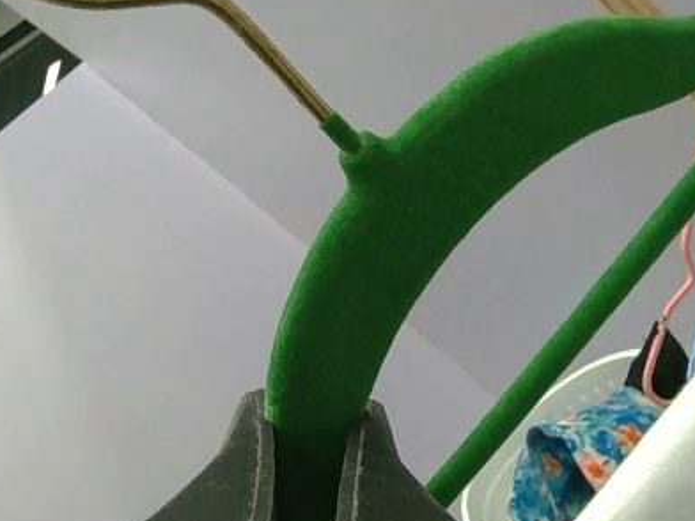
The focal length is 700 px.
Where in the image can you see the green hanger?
(486, 108)

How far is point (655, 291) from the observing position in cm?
82.5

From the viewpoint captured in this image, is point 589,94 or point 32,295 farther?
point 32,295

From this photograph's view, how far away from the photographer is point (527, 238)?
86.5cm

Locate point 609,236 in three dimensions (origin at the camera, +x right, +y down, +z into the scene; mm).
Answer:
(300, -27, 804)

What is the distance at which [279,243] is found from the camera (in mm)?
1059

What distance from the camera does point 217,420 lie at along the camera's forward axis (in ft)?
2.974

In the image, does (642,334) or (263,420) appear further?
(642,334)

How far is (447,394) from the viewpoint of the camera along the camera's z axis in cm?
109.6

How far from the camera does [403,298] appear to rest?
0.115m

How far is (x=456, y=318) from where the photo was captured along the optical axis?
1039mm

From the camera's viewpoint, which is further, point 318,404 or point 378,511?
point 318,404

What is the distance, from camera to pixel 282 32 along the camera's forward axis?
826 millimetres

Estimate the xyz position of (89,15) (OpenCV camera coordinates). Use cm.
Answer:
(-33.8, -32.0, 94.0)

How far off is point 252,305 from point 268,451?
0.897 meters

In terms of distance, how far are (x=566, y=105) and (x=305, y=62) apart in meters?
0.760

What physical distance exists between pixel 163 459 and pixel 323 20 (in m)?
0.555

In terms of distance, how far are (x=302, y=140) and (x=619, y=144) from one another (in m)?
0.396
